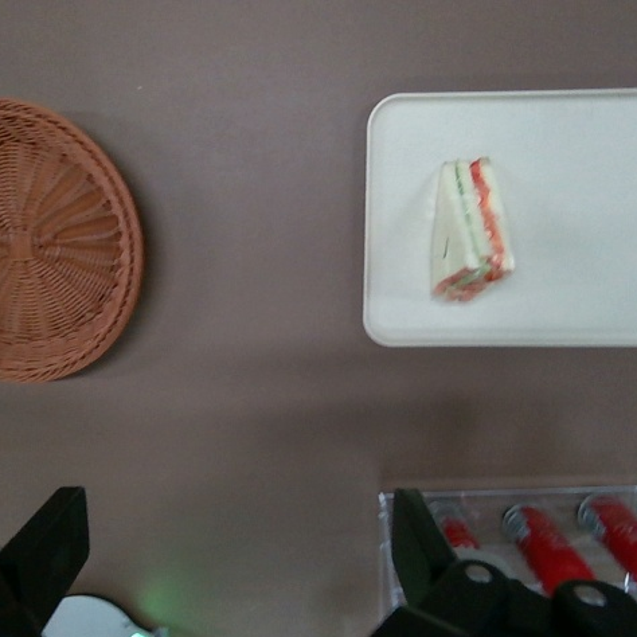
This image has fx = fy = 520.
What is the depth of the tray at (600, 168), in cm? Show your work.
True span ~ 26.7 cm
Edges: (536, 92), (536, 344)
Apparent span = 344 - 92 = 252 px
Depth = focal length * true span / apparent span = 520 * 26.7 / 252 = 55.1 cm
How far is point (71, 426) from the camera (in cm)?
63.9
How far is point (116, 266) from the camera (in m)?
0.576
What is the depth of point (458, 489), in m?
0.629
